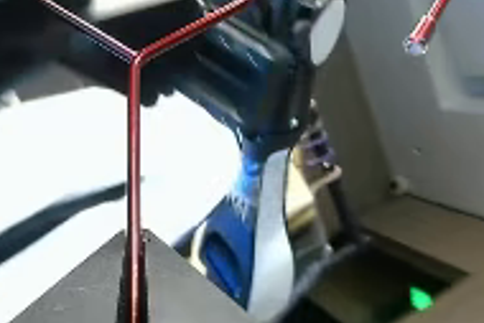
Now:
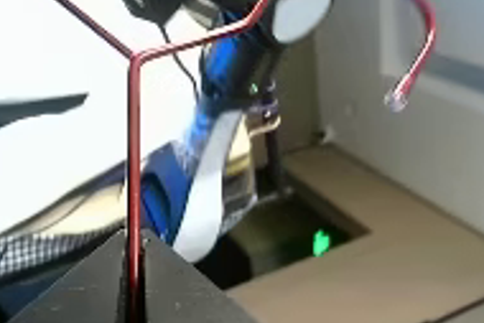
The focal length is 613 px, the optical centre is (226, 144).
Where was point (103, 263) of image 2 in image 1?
on the gripper
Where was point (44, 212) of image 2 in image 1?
hidden
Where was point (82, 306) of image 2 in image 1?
on the gripper
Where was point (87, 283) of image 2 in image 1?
on the gripper
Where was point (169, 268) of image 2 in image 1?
on the gripper
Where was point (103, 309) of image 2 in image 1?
on the gripper
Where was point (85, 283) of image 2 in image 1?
on the gripper
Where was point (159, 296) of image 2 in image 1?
on the gripper
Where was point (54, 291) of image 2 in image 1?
on the gripper
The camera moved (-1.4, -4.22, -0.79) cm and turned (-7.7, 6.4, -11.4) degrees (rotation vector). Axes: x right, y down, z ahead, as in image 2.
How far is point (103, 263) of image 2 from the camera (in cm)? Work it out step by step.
In image 1: it moves with the camera, so can't triangulate
Depth: about 13.6 cm
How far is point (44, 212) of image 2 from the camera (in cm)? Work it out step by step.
In image 1: hidden, so can't triangulate
Depth: about 74.2 cm
